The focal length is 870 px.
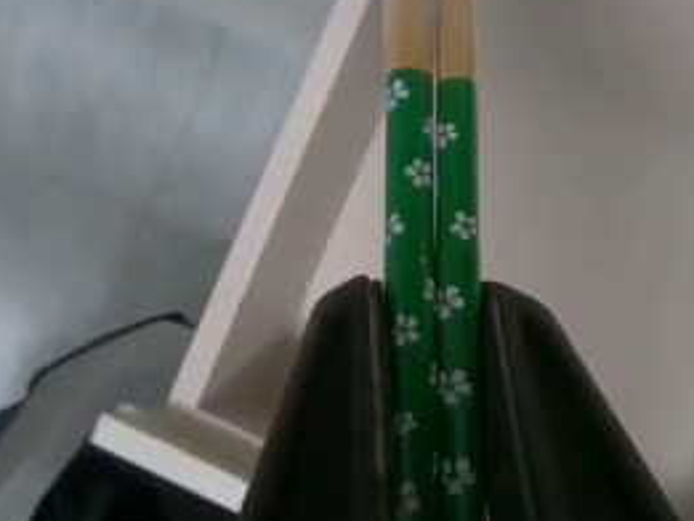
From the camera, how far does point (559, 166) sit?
2.000 feet

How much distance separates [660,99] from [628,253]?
0.355 feet

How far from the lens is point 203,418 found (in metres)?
0.488

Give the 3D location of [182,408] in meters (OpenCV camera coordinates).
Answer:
(-0.094, 0.085, 0.495)

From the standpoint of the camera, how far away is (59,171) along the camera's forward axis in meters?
1.090

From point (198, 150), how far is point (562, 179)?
0.558m

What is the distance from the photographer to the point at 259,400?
62.0 centimetres

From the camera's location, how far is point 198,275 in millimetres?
1047

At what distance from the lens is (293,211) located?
1.708ft

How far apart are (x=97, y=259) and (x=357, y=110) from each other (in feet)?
2.012

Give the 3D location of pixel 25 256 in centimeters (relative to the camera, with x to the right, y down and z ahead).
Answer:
(-40.1, -0.4, 109.7)

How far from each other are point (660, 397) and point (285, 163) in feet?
0.993

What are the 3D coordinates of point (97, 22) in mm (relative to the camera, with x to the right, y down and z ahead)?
(-303, -288, 1089)

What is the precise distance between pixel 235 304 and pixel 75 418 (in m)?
0.347

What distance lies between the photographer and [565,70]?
616 millimetres

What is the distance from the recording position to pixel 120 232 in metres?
1.069

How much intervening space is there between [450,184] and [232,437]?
14.63 inches

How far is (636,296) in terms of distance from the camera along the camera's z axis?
1.943ft
